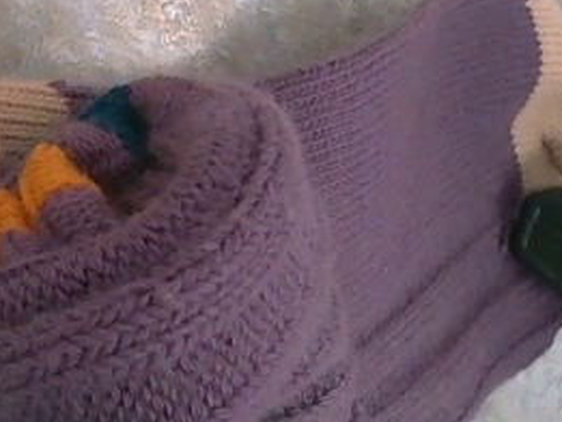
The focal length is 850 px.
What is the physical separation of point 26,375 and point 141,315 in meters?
0.011

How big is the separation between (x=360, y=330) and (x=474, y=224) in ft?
0.139

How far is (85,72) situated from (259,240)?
53 mm

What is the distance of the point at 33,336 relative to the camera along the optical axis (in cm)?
7.0

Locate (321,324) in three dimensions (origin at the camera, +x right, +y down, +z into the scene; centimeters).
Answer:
(0.4, 1.2, 9.3)

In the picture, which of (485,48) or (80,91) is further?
(485,48)

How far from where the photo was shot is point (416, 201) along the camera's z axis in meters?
0.162

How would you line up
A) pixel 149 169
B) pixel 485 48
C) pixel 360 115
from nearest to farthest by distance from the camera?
1. pixel 149 169
2. pixel 360 115
3. pixel 485 48

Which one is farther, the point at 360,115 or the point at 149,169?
the point at 360,115

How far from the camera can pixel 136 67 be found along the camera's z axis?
0.415 feet

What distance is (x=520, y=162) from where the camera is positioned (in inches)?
7.57

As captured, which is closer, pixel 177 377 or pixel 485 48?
pixel 177 377

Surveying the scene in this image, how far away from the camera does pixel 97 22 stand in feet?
0.396

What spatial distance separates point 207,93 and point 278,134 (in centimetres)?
1.2

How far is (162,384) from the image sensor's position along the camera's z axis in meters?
0.072

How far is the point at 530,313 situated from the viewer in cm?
19.9

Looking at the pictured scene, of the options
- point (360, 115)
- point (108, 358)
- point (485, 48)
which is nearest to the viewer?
point (108, 358)

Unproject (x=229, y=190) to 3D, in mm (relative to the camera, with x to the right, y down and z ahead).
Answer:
(-5, -2, 82)

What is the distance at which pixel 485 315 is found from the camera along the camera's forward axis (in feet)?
0.611

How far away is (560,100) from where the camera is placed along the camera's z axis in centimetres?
19.1

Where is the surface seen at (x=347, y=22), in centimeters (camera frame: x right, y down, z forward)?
(1.2, -3.6, 16.4)

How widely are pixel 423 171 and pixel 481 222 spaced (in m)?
0.027
